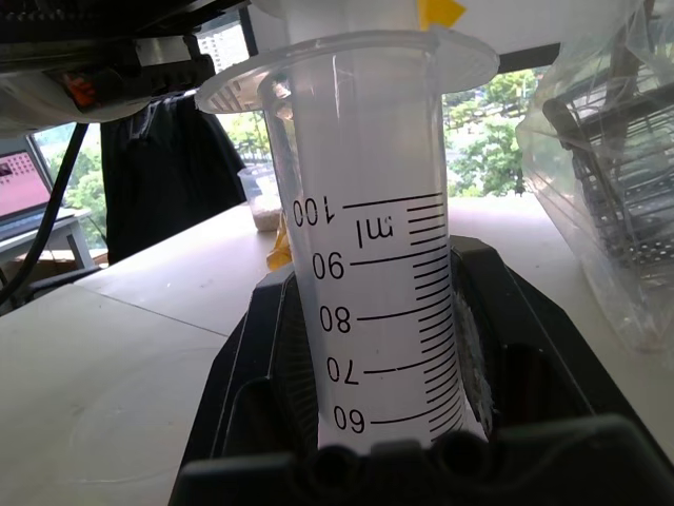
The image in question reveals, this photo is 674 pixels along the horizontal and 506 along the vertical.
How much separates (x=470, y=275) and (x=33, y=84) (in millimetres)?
170

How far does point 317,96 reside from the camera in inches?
2.87

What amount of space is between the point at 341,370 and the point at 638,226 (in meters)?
0.275

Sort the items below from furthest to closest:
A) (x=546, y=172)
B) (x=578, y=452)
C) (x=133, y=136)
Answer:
1. (x=133, y=136)
2. (x=546, y=172)
3. (x=578, y=452)

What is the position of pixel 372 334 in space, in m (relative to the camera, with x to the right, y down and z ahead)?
(0.008, 0.015, 0.078)

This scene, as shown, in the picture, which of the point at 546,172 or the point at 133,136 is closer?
the point at 546,172

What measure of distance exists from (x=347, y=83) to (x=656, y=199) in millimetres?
273

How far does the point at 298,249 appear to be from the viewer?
0.081 m

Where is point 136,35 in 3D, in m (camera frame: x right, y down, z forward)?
(-0.057, -0.063, 0.120)

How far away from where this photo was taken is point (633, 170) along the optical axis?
256mm

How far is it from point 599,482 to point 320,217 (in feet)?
0.181

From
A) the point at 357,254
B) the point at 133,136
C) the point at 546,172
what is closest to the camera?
the point at 357,254

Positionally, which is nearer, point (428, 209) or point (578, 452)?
point (578, 452)

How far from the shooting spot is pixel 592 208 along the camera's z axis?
0.908 feet

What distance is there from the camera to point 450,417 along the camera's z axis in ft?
0.284

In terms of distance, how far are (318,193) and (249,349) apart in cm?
3.0

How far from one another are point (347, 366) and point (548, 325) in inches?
1.44

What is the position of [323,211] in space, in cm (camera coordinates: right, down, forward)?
(-0.2, -0.7, 7.6)

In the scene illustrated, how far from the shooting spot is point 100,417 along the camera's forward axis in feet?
0.890

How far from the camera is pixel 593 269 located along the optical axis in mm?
291

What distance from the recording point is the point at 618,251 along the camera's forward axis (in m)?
0.280

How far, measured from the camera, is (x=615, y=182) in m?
0.263
